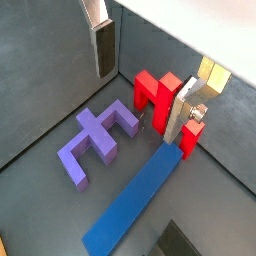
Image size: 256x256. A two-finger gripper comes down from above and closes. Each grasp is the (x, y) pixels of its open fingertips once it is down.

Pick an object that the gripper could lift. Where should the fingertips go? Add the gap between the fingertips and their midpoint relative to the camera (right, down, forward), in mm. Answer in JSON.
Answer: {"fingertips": [[90, 164], [122, 140]], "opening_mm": 75, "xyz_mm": [-36, 36, 322]}

